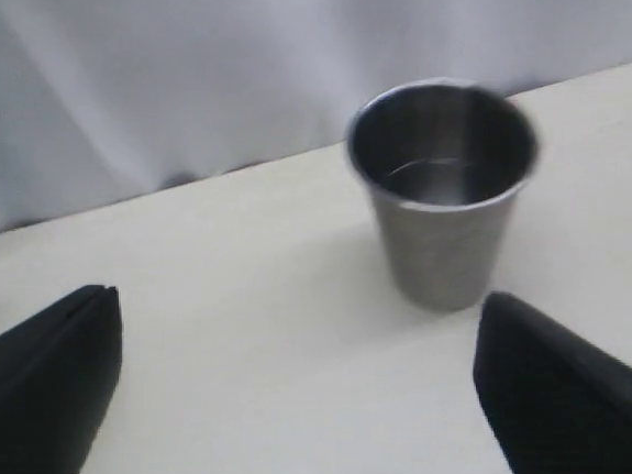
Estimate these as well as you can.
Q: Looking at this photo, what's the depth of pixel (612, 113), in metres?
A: 0.410 m.
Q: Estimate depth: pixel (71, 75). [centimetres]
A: 35.4 cm.
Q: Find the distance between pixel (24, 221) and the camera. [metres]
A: 0.459 m.
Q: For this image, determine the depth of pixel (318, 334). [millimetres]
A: 351 mm.
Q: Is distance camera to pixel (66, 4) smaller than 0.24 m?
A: No.
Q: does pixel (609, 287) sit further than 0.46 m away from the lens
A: No.
